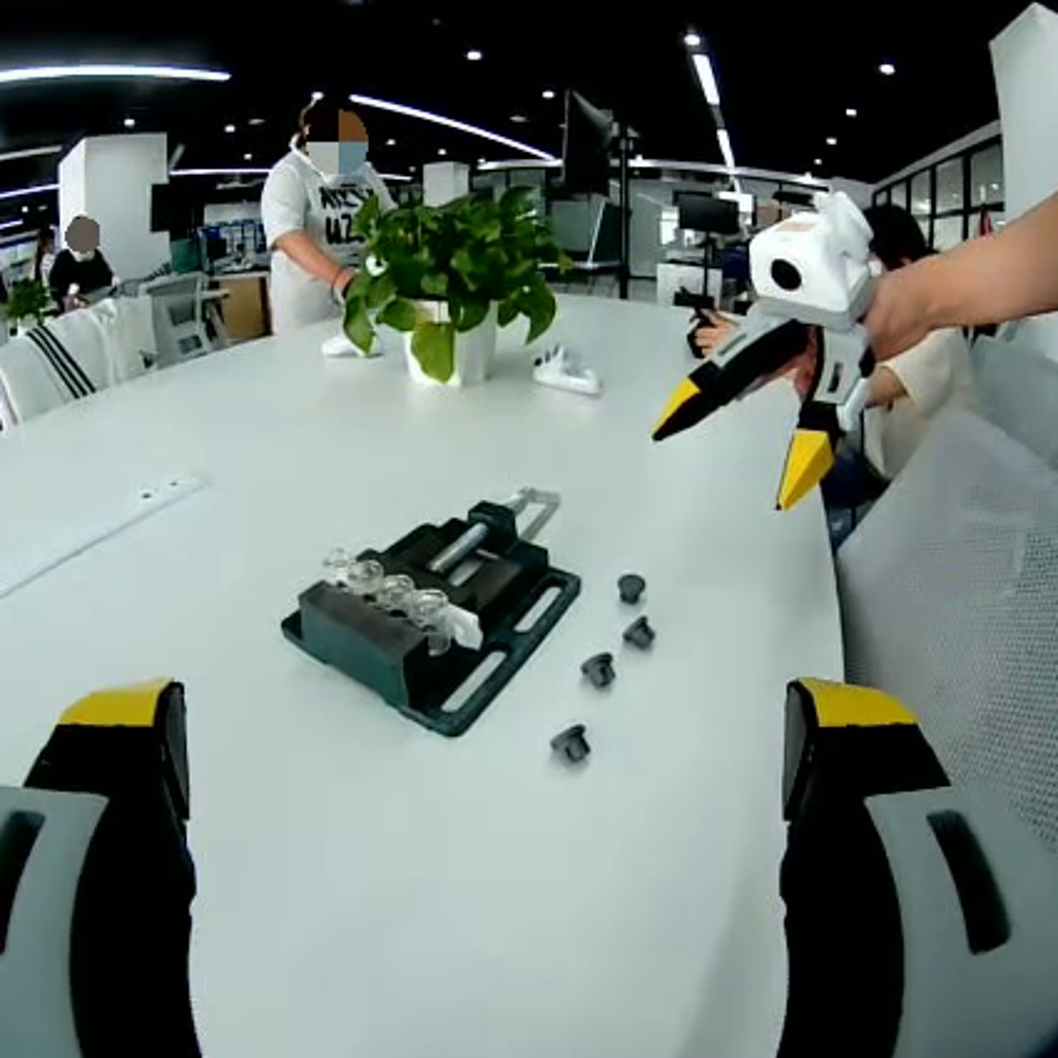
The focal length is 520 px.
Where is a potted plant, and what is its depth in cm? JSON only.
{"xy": [451, 272], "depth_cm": 69.4}
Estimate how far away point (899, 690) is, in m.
0.222
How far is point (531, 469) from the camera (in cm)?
52.6
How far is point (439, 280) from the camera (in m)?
0.688
